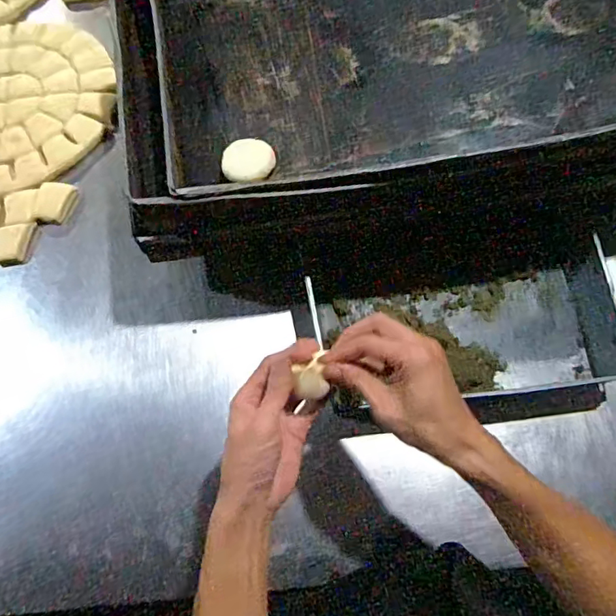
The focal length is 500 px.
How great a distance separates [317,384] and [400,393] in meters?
0.072

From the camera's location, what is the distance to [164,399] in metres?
0.618

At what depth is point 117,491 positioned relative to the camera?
58.8 cm

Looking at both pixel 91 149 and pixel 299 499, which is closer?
pixel 299 499

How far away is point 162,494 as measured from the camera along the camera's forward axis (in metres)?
0.585

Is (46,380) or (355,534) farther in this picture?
(46,380)

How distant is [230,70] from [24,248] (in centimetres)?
35.6

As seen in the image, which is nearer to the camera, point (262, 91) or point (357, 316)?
point (262, 91)

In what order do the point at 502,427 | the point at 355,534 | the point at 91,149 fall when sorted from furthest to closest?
the point at 91,149 → the point at 502,427 → the point at 355,534

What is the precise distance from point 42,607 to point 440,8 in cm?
81.0

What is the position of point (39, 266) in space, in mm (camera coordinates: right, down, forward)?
(-353, -55, 666)

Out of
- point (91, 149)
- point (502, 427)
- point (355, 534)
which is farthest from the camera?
point (91, 149)

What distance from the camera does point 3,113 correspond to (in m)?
0.728

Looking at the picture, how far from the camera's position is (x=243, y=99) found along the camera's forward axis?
57.9 cm

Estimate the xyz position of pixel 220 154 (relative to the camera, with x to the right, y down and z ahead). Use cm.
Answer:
(-9.6, -16.9, 54.6)

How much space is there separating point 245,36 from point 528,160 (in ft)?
1.262

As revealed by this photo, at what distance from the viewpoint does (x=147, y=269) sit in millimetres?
662

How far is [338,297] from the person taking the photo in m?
0.651

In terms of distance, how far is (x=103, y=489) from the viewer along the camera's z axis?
590 mm

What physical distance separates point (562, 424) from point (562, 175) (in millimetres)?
312

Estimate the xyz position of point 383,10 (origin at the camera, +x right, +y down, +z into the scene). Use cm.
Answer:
(9.2, -36.2, 59.3)

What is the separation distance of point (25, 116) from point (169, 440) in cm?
51.1

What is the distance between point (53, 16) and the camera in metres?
0.784
